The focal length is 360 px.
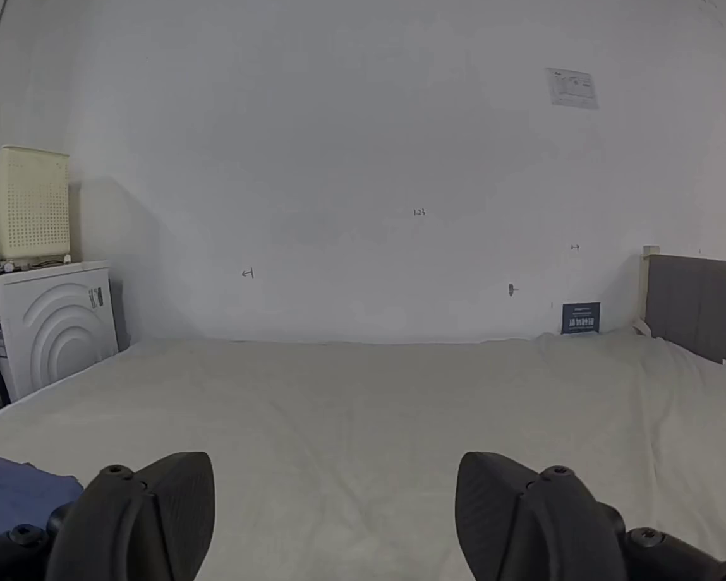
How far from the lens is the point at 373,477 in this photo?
49.9 cm

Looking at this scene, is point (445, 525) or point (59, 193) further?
point (59, 193)

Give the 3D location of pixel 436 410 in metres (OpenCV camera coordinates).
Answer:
(0.156, 0.248, 0.713)

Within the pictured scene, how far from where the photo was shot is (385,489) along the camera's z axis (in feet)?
1.55

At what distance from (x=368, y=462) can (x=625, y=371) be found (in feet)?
2.50

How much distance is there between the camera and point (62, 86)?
49.46 inches

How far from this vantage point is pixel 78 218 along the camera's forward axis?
1.34m

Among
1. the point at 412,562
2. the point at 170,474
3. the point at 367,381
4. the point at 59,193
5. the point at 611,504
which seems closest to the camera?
the point at 170,474

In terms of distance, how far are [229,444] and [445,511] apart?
38.5 cm

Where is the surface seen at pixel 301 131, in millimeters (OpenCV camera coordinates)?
(-219, -594, 1246)

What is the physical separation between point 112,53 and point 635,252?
8.354 ft

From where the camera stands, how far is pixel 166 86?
4.081 feet

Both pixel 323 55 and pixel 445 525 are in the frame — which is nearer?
pixel 445 525

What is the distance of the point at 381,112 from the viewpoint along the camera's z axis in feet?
4.00

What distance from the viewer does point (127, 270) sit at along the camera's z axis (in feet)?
4.46

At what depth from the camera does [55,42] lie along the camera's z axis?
1.21 m

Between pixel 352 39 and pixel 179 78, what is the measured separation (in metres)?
0.75

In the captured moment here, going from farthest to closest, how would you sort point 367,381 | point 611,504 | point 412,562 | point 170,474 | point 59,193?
point 59,193, point 367,381, point 611,504, point 412,562, point 170,474

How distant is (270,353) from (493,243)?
86.6 cm

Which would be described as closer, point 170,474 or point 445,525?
point 170,474

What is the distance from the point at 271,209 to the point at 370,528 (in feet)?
3.73

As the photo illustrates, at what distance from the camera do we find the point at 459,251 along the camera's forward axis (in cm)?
126.4

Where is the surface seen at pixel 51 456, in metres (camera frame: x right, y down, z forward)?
(-0.560, 0.308, 0.441)
